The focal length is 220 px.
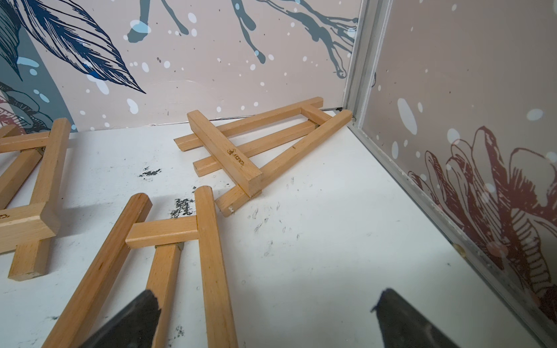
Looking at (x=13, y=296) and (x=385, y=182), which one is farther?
(x=385, y=182)

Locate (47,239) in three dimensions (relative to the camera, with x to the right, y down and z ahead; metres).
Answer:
(-0.229, 0.061, 0.210)

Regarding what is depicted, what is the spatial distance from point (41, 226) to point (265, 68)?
0.40 metres

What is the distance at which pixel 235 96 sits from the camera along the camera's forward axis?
462 millimetres

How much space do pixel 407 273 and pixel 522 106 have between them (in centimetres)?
18.3

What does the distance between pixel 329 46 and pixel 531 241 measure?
39.4 cm

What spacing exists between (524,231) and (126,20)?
590mm

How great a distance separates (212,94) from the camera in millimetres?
450

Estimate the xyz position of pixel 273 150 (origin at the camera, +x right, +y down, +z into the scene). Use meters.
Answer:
(-0.009, -0.036, 0.361)

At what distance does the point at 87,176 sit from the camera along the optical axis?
298 millimetres

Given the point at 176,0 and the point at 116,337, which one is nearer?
the point at 116,337

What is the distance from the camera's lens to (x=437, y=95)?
31.3 centimetres

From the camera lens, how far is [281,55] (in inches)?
17.18

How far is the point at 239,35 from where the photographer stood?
403 mm

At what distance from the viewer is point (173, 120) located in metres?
0.46

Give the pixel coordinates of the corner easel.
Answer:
[245,156]

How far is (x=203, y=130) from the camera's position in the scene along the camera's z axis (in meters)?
0.31

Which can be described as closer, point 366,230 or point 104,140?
point 366,230
